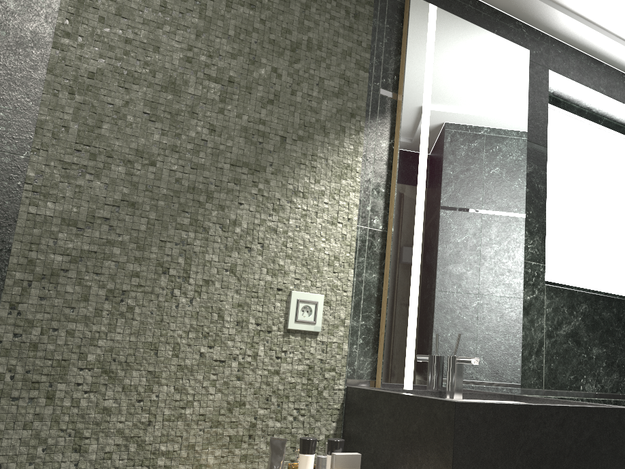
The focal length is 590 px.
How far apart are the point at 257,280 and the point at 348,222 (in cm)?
41

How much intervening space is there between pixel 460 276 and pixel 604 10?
1.48 meters

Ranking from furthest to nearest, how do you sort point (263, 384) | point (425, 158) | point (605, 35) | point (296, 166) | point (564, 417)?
point (605, 35) → point (425, 158) → point (296, 166) → point (263, 384) → point (564, 417)

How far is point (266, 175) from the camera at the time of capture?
6.83ft

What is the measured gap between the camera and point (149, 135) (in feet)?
6.36

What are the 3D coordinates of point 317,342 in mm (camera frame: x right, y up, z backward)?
(18, -370, -2069)

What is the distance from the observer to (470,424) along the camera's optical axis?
1.55m

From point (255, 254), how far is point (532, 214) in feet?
4.37

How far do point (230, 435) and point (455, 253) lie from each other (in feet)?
3.51

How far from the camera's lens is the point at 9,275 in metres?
1.73

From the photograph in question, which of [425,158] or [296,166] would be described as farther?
[425,158]

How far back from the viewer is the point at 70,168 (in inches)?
72.2

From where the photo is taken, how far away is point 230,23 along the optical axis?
2.11 m

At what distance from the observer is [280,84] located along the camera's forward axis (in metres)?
2.16

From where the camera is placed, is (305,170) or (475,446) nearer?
(475,446)

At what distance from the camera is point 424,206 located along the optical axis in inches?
90.2

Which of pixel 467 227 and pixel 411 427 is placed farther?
pixel 467 227

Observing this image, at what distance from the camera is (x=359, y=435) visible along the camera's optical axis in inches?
76.9

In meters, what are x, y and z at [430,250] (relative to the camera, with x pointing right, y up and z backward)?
(0.46, -0.06, -2.28)

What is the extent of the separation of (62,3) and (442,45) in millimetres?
1394

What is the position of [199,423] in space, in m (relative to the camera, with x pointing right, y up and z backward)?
(-0.34, -0.57, -1.87)

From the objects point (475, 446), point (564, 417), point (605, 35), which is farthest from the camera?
point (605, 35)

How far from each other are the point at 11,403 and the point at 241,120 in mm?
1061
